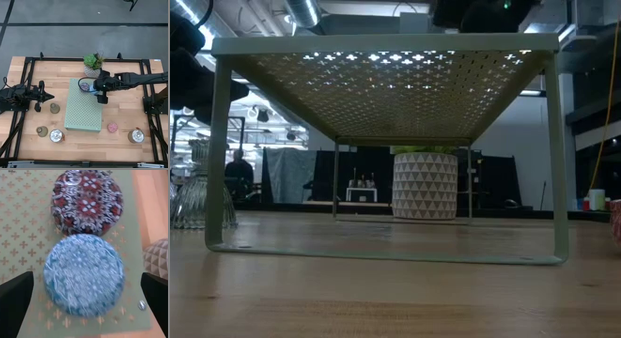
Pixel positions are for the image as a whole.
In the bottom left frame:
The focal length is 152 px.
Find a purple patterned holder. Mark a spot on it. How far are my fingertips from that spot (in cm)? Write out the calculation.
Where the fingertips would meet: at (90, 280), depth ≈ 10.9 cm
Purple patterned holder: at (87, 202), depth ≈ 12.4 cm
Forward = object depth - fingertip depth = 12.4 - 10.9 = 1.5 cm
Right of the fingertips ≈ -0.1 cm
Down from the fingertips ≈ -6.2 cm
Total distance = √(forward² + right² + down²) = √(1.5² + (-0.1)² + (-6.2)²) = 6.4 cm
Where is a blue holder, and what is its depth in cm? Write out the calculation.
Location: (84, 273)
Edge pixels: (84, 234), (84, 316)
Apparent size = 316 - 234 = 82 px
Actual size ≈ 6.0 cm
Depth = focal length × actual size / apparent size = 152 × 6.0 / 82 = 11.1 cm
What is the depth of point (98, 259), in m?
0.114
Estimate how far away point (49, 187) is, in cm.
16.5
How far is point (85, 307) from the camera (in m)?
0.104
